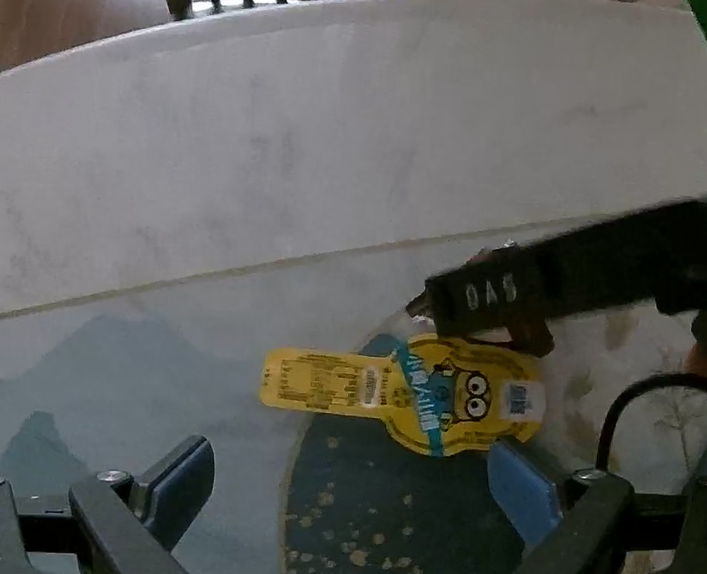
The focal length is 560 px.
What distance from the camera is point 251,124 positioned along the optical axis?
30.2 cm

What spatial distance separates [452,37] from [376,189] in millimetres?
134

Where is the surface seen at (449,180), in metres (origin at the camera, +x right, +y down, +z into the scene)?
(0.051, -0.056, 0.291)

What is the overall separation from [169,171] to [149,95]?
0.202ft

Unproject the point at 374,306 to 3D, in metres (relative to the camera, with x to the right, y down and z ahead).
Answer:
(0.010, 0.009, 0.262)

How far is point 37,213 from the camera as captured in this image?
0.275m

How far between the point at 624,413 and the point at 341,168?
0.190m

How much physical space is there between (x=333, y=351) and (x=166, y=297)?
84mm

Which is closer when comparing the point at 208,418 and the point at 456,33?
the point at 208,418

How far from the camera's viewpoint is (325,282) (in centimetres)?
26.6

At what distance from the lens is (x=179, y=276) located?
26.4 cm

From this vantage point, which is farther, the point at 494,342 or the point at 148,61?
the point at 148,61

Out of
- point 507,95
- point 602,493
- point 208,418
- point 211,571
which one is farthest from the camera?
point 507,95

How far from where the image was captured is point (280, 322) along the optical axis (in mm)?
257

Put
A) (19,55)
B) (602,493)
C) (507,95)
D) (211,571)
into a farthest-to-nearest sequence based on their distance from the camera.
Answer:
1. (19,55)
2. (507,95)
3. (211,571)
4. (602,493)

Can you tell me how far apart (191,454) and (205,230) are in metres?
0.167

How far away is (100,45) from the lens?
329 millimetres

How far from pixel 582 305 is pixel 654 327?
0.168 m

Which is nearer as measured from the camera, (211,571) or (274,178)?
(211,571)

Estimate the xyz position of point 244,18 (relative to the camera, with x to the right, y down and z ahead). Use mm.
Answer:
(-72, -179, 338)

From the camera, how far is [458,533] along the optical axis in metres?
0.222

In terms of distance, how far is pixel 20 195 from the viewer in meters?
0.279

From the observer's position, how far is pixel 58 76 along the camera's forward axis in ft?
1.037
